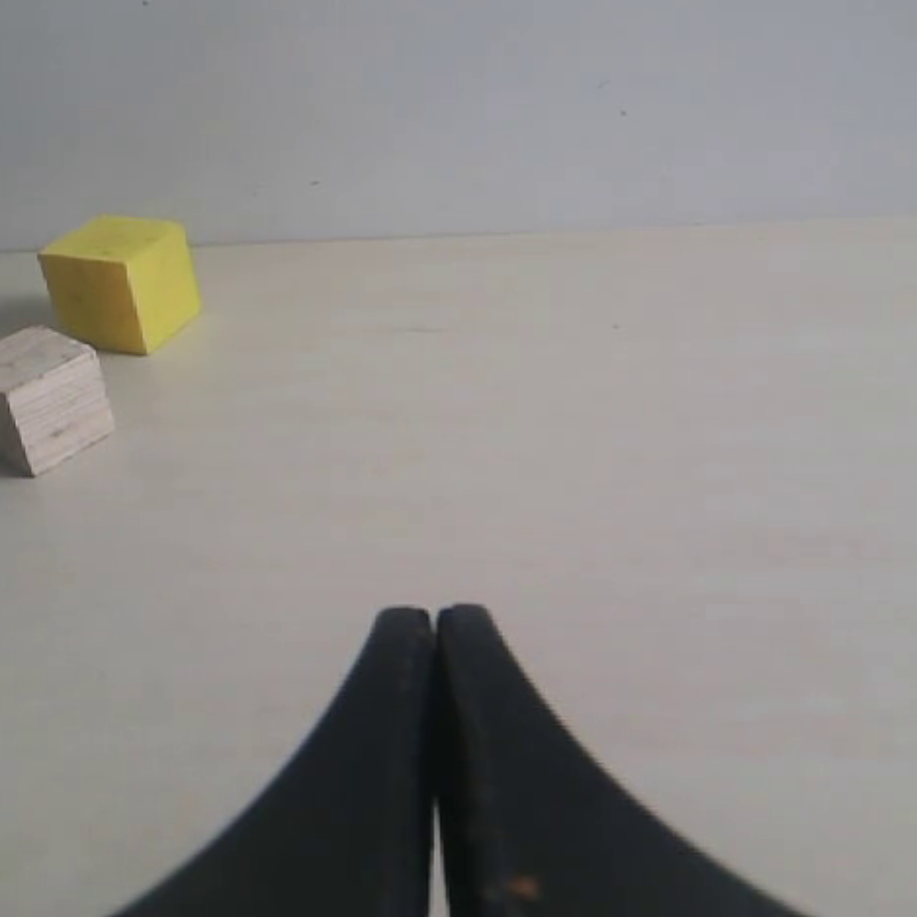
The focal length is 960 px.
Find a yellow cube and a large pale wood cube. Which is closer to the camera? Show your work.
Yellow cube: pixel (122, 282), depth ≈ 54.5 cm
Large pale wood cube: pixel (30, 390), depth ≈ 45.6 cm
Compare the depths: 45.6 < 54.5
Closer: large pale wood cube
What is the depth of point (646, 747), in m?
0.322
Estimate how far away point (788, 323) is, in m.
0.552
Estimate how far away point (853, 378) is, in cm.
50.1
